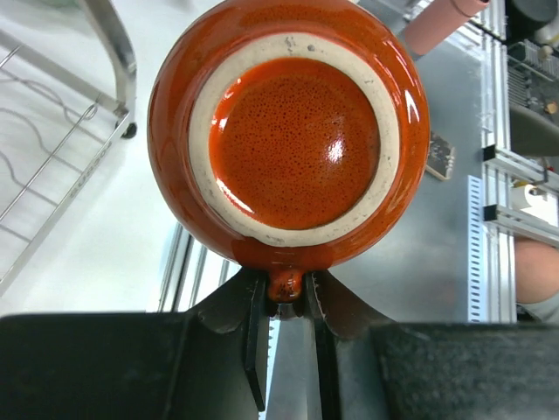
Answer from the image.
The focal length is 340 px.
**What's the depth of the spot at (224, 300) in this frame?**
8.7 cm

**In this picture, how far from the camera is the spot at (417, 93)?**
9.3 cm

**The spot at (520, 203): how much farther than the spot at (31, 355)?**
64.0 cm

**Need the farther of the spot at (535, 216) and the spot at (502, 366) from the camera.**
the spot at (535, 216)

